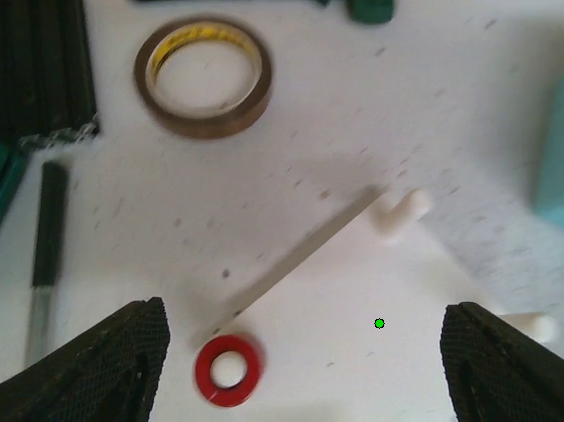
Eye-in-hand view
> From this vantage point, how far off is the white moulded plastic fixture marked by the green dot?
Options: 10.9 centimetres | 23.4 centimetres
23.4 centimetres
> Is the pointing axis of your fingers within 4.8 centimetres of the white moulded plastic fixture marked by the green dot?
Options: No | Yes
No
